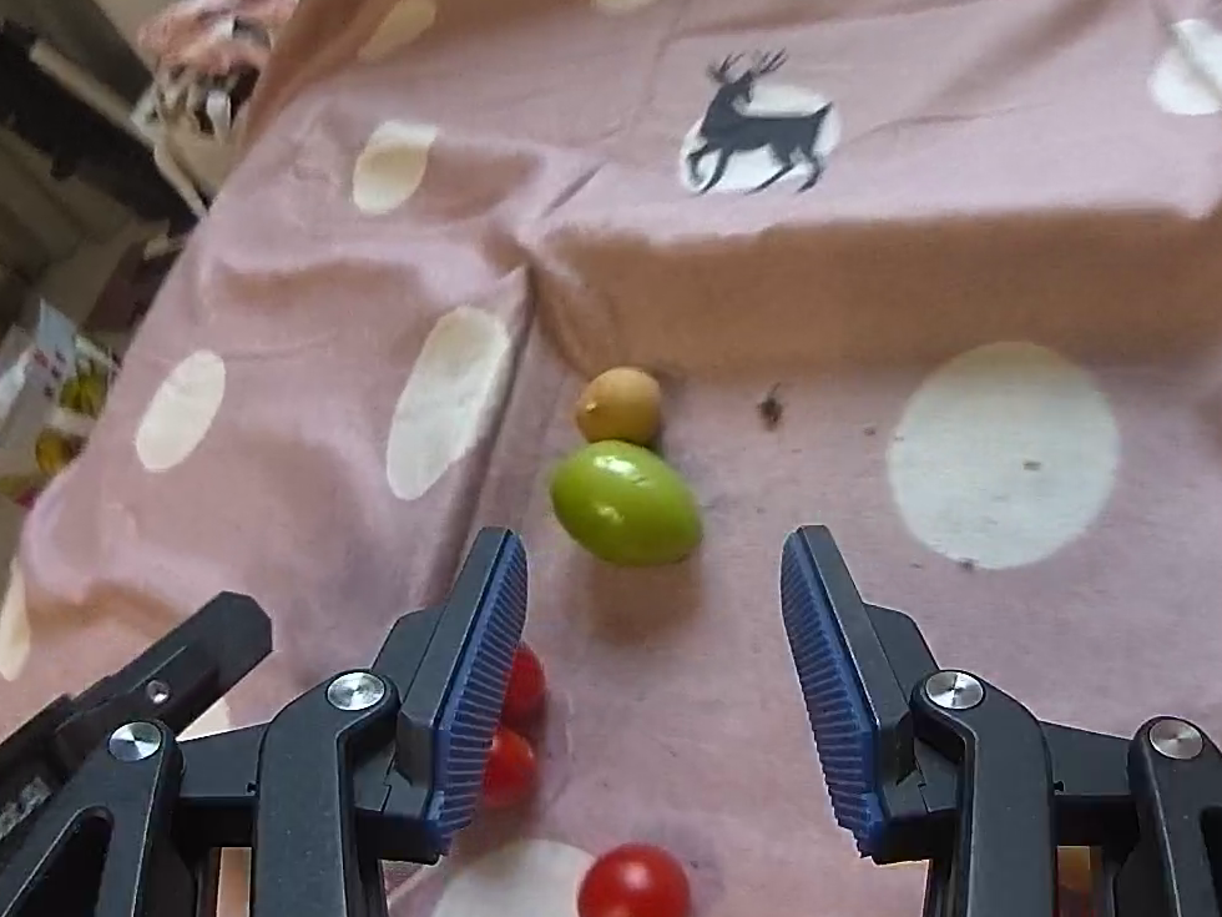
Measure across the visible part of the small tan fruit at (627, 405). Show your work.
True size ≈ 2.8 cm
Edges: (576, 401), (663, 409)
Size in pixels = √((663 − 576)² + (409 − 401)²) = 87 px
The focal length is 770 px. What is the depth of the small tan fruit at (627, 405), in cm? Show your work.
Depth = focal length × true size / size in pixels = 770 × 2.8 / 87 = 24.8 cm
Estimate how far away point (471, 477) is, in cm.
23.2
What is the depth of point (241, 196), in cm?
44.3
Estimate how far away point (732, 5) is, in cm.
37.4
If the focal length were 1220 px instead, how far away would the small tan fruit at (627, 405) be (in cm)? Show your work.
Depth = focal length × true size / size in pixels = 1220 × 2.8 / 87 = 39.3 cm
